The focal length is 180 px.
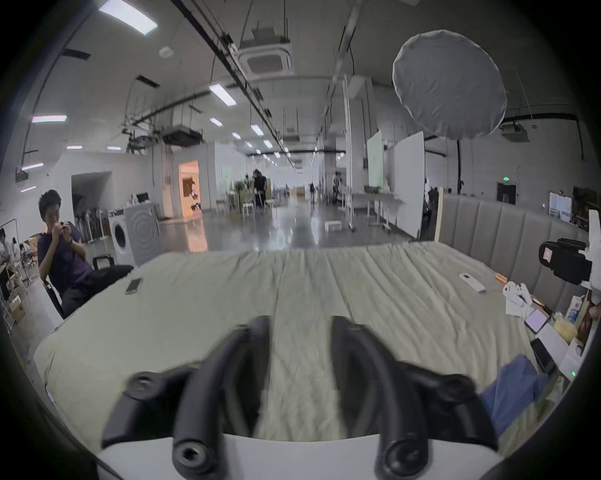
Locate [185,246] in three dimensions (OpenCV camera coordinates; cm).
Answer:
(-213.9, 9.8, 287.1)

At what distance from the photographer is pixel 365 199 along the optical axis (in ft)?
10.884

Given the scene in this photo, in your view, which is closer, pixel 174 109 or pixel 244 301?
pixel 244 301

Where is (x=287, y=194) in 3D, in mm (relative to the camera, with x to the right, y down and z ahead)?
(-517, -1792, 6778)

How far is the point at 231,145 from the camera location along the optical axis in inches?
267.54

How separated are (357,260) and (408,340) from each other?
515 millimetres

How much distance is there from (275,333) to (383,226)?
3741 millimetres

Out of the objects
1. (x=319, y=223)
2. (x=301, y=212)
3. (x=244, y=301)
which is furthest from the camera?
(x=301, y=212)

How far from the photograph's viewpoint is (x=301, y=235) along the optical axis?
127.60 inches

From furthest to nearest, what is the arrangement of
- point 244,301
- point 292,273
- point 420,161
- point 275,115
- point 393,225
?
point 275,115 → point 393,225 → point 420,161 → point 292,273 → point 244,301

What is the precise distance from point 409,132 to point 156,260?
8.149 meters

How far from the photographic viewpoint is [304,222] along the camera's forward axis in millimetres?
4267

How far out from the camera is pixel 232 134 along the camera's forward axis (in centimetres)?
643.3

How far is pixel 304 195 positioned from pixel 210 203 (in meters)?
3.767

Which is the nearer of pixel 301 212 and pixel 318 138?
pixel 301 212

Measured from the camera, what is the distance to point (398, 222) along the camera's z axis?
3.210 metres

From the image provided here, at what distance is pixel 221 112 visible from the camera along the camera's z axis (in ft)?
17.512

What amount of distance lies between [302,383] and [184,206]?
783.2cm

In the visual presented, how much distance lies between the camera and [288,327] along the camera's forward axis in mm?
438

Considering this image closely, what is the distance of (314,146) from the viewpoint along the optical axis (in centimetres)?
709.7

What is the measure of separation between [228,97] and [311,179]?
4.532 m

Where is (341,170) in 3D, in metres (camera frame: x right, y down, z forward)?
(1.608, -2.789, 6.562)

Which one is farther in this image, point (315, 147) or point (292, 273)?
point (315, 147)
